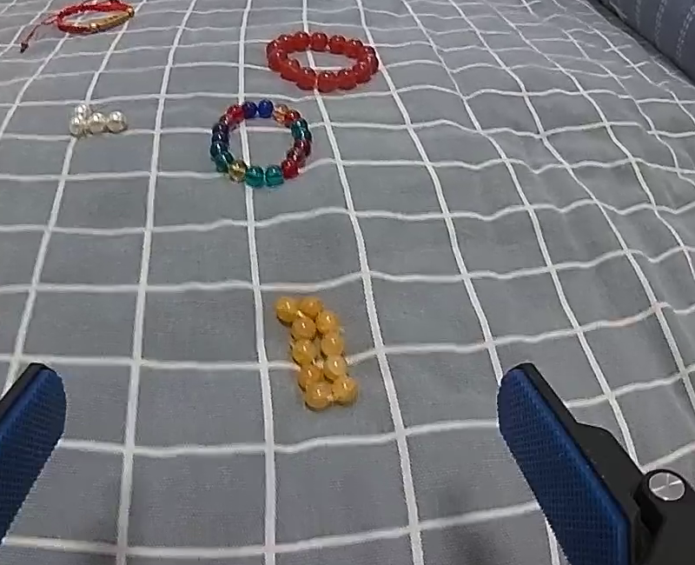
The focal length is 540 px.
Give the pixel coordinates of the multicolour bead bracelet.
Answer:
(261,144)

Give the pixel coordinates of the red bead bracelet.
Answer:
[322,62]

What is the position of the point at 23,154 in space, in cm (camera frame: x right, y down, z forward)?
(-18.0, -6.9, 25.3)

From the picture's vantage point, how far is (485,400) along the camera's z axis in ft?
0.661

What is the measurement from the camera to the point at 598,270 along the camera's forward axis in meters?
0.253

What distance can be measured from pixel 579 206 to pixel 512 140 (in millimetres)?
63

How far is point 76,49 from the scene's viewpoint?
33.8cm

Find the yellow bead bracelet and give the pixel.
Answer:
(318, 353)

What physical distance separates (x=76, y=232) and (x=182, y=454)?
0.397 ft

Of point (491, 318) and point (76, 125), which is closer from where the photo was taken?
point (491, 318)

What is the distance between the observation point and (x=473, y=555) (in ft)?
0.529

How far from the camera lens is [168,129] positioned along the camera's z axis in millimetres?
280

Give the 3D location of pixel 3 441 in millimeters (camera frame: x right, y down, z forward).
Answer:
(-59, 30, 78)

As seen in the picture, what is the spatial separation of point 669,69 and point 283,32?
361mm

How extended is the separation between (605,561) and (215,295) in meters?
0.182

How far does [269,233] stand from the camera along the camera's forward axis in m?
0.244

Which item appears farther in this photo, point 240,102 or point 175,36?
point 175,36

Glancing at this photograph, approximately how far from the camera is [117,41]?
1.151 feet

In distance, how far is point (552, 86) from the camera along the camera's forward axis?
35.0 cm

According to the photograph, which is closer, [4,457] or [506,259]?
[4,457]
